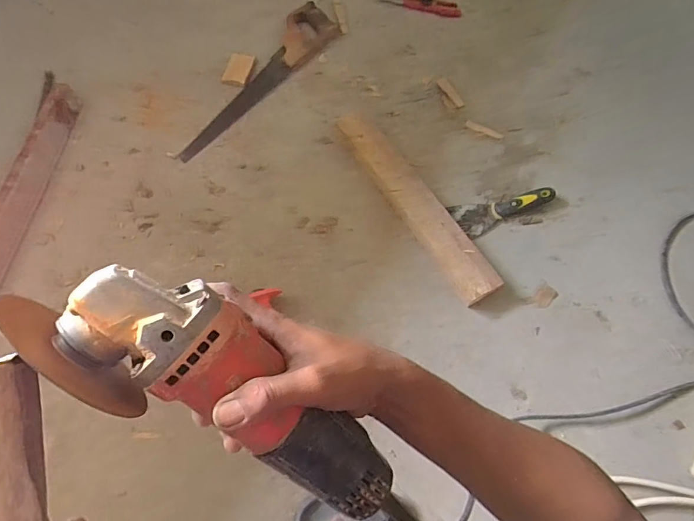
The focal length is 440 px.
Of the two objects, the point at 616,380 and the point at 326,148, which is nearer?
the point at 616,380

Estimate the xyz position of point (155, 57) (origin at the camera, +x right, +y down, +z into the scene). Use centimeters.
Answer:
(-40.8, -43.2, 91.0)

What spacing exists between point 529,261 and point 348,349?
1.735 ft

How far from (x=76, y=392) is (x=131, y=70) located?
0.902m

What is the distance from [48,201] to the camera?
79.2 centimetres

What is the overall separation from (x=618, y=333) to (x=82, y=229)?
0.923m

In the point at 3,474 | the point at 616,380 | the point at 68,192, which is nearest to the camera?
the point at 3,474

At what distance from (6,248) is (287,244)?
488 millimetres

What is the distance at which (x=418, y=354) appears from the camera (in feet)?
2.249

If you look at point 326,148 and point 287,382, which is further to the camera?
point 326,148

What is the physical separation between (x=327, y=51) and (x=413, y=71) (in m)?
0.184

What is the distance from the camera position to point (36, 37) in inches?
35.86

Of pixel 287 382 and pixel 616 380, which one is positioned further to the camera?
pixel 616 380

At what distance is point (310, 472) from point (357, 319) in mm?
428

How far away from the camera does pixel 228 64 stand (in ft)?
2.924

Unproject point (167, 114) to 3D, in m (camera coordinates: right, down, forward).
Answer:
(-0.362, -0.295, 0.863)

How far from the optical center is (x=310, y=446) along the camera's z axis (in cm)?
27.9

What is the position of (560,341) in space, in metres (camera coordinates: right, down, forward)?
(0.333, 0.127, 0.700)

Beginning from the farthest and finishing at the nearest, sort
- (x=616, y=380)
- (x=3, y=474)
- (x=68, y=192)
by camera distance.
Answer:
(x=68, y=192) > (x=616, y=380) > (x=3, y=474)

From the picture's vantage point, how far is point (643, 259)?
2.422 feet

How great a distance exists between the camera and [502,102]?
0.848 metres

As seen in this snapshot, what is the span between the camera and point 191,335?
23.8cm

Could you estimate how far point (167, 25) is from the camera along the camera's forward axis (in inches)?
36.54
